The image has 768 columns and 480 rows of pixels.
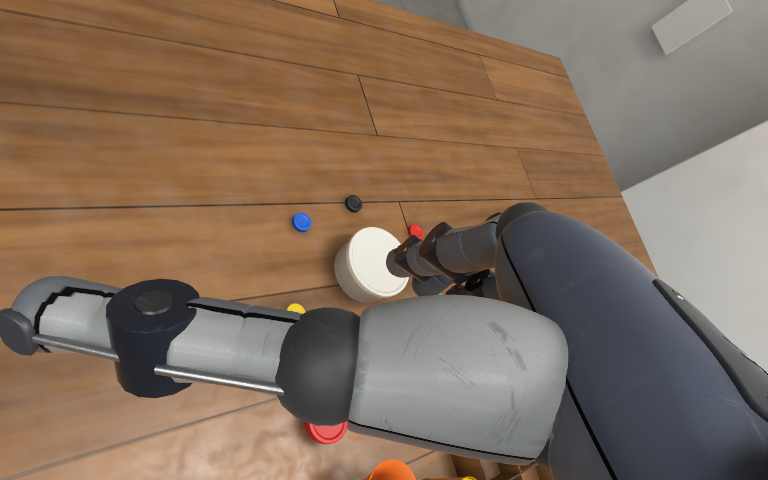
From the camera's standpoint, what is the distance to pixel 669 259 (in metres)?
1.794

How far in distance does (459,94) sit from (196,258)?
77.3 centimetres

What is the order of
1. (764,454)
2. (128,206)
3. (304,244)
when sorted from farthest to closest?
(304,244) → (128,206) → (764,454)

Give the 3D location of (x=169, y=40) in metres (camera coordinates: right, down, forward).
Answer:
(-0.330, -0.307, 0.774)

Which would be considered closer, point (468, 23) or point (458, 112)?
point (458, 112)

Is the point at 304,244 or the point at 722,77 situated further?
the point at 722,77

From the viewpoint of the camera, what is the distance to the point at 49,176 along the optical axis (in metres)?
0.601

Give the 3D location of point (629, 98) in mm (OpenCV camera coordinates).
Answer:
(1195, -689, 2448)

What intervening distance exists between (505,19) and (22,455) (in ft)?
10.135

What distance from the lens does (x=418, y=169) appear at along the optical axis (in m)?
1.002

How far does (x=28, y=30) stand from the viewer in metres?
0.653

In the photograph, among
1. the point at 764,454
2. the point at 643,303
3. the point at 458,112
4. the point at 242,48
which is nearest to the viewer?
the point at 764,454

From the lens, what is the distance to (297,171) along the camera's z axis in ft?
2.697

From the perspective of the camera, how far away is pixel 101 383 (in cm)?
55.1

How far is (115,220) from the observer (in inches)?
24.63

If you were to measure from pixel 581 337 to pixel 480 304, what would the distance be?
0.019m

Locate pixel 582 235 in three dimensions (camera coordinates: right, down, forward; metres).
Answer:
(0.046, -0.001, 0.117)

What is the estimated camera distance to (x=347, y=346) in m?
0.091

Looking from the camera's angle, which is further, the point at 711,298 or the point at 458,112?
the point at 711,298

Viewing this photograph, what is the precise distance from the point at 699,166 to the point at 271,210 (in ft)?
5.142

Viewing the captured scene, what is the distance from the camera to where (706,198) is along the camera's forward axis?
5.553 ft

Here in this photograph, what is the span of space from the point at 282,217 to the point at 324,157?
0.507 ft

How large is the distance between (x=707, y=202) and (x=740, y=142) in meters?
0.210
